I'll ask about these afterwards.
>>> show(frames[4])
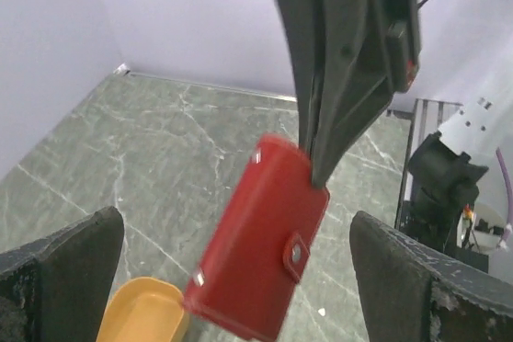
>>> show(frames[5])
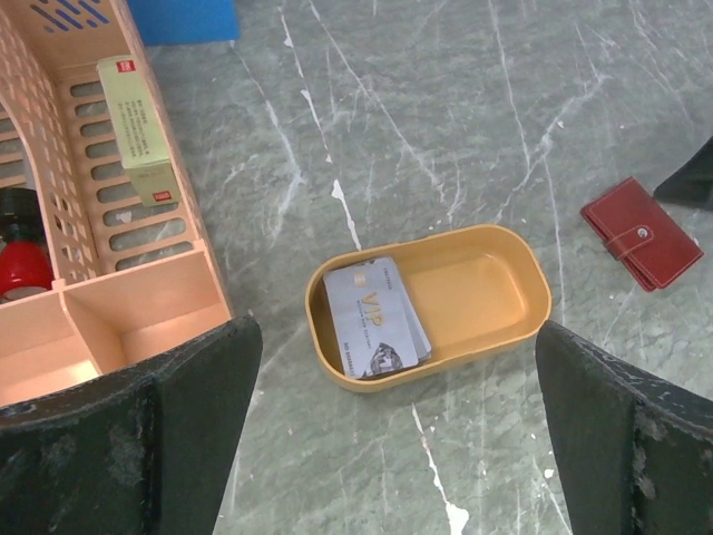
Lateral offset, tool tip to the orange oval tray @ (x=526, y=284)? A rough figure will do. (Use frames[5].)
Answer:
10 cm right
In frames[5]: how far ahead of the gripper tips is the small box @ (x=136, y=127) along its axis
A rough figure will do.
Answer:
roughly 23 cm
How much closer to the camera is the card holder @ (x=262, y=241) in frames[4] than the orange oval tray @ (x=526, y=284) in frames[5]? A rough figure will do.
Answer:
20 cm
